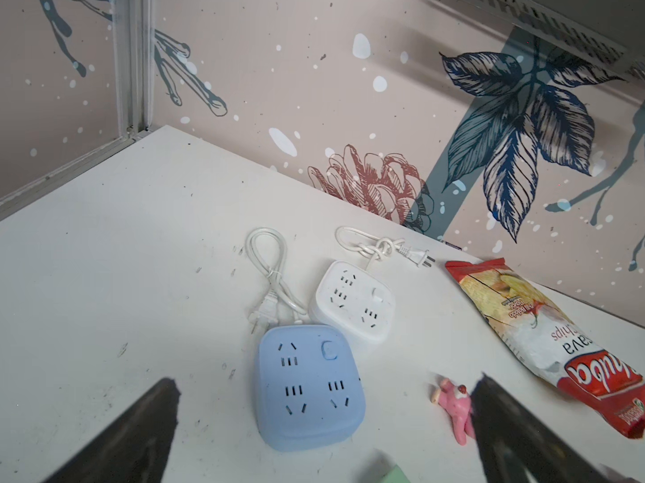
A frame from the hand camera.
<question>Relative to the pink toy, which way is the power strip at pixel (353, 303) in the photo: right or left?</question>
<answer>Left.</answer>
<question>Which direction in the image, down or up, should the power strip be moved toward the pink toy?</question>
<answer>Down.</answer>
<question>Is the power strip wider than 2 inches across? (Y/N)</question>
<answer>Y.</answer>
